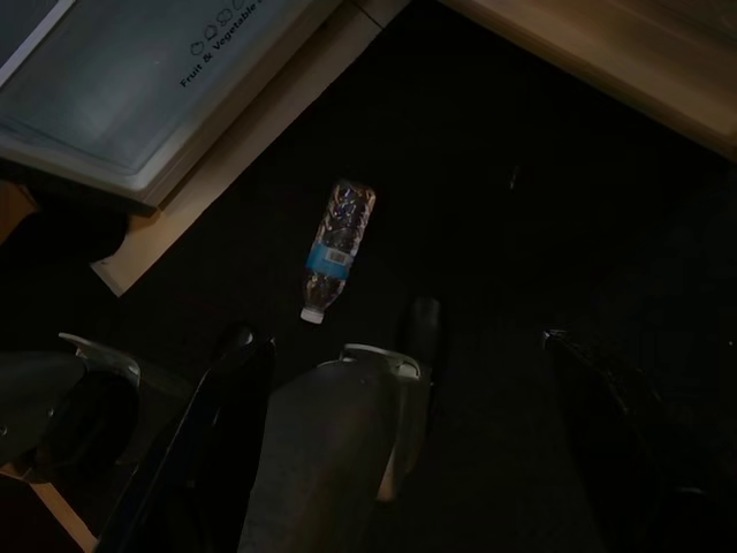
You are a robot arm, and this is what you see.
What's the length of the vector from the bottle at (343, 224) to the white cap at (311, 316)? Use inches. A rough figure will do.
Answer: Straight line: 5 in.
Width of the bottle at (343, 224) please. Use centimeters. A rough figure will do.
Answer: The bottle at (343, 224): about 6 cm.
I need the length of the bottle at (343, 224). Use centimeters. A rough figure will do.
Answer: That's around 20 cm.
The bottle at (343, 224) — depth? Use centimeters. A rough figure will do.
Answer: About 64 cm.
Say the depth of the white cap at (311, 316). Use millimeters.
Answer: The camera is 647 mm from the white cap at (311, 316).
